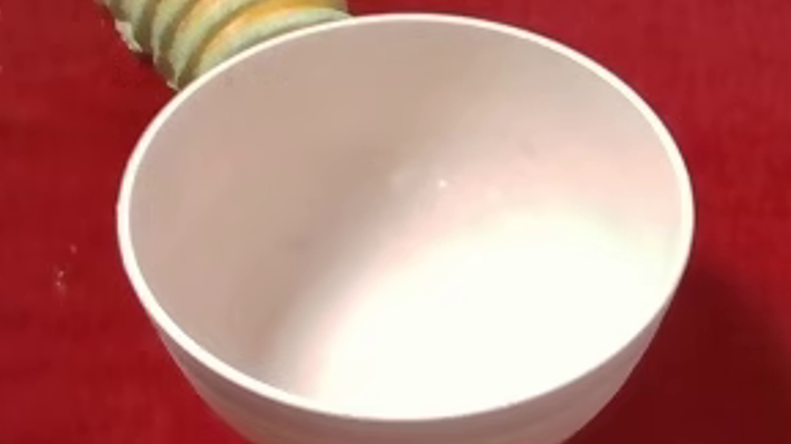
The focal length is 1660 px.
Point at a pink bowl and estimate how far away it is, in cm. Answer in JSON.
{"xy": [406, 231], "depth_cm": 49.7}
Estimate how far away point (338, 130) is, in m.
0.484
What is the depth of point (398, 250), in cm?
49.5
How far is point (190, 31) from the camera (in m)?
0.528
